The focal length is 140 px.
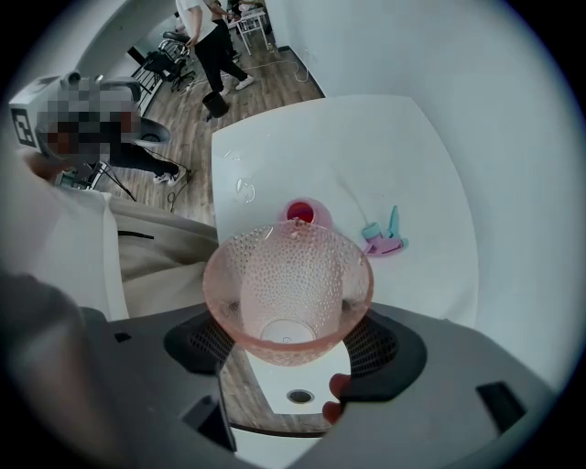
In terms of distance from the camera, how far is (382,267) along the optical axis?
22.2 cm

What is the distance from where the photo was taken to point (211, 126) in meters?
1.300

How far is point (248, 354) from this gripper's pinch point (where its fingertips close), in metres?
0.268

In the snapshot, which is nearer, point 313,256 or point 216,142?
point 313,256

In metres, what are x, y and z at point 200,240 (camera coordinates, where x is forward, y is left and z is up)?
(0.411, 0.299, -0.026)

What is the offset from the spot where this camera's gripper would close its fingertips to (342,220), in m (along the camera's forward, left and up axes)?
(0.134, -0.101, 0.075)

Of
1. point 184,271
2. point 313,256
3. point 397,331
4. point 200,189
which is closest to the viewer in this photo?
point 397,331

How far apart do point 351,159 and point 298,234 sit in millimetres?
245

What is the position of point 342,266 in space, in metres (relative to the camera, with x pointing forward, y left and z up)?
(0.084, -0.033, -0.021)

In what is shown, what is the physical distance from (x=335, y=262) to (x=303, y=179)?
0.212 m

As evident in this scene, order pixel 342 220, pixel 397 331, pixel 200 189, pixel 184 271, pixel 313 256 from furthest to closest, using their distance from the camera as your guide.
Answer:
pixel 200 189 → pixel 184 271 → pixel 342 220 → pixel 313 256 → pixel 397 331

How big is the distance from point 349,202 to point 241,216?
0.211 metres

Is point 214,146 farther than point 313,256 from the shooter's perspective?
Yes

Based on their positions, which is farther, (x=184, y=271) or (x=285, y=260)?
(x=184, y=271)

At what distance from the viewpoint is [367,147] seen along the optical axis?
24.5cm

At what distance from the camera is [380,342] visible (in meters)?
0.046

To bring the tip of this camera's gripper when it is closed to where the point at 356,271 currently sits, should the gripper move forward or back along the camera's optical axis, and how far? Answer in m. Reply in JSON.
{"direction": "back", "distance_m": 0.033}

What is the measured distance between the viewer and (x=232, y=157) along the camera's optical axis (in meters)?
0.288

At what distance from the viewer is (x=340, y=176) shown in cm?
24.9

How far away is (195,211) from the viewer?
1222mm

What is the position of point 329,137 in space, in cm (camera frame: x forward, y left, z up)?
(26.0, -8.3, 20.4)

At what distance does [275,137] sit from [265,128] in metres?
0.042

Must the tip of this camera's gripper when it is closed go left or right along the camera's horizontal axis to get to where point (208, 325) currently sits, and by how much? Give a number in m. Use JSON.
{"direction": "left", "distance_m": 0.032}

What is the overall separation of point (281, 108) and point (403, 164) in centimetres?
32.1

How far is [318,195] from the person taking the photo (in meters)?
0.252

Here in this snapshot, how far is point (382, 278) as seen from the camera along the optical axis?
221 mm

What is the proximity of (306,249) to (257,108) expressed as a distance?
184.0 cm
